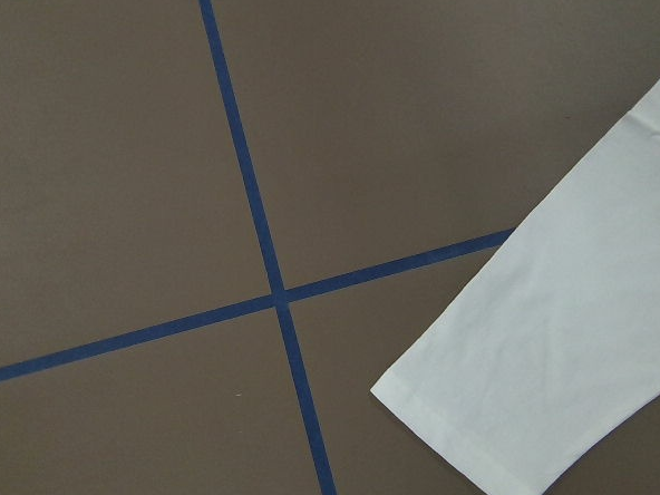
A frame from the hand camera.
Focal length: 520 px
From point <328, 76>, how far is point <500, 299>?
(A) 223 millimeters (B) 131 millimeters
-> A
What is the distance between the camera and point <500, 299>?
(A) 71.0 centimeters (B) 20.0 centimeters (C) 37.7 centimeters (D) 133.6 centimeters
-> C
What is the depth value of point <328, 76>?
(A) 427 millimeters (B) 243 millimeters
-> A
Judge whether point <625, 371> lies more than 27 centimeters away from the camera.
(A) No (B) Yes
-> B
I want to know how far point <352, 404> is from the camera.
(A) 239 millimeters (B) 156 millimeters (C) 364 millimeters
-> C
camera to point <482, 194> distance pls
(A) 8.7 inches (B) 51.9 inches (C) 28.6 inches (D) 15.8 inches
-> D
